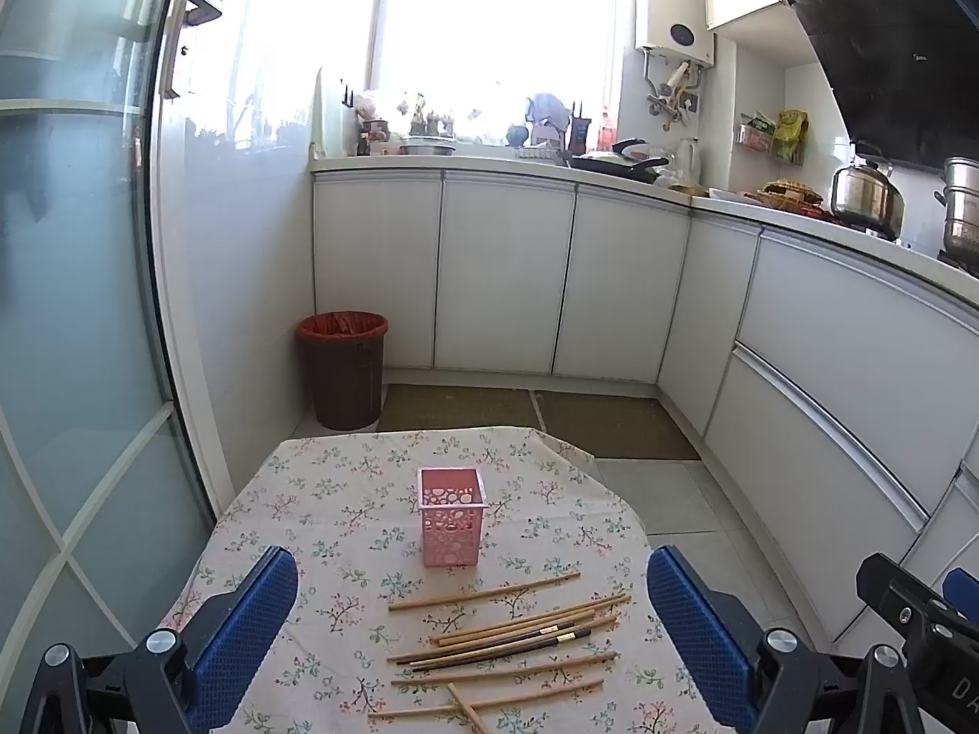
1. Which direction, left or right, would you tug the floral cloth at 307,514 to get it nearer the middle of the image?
right
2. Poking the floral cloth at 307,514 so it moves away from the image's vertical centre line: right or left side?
right
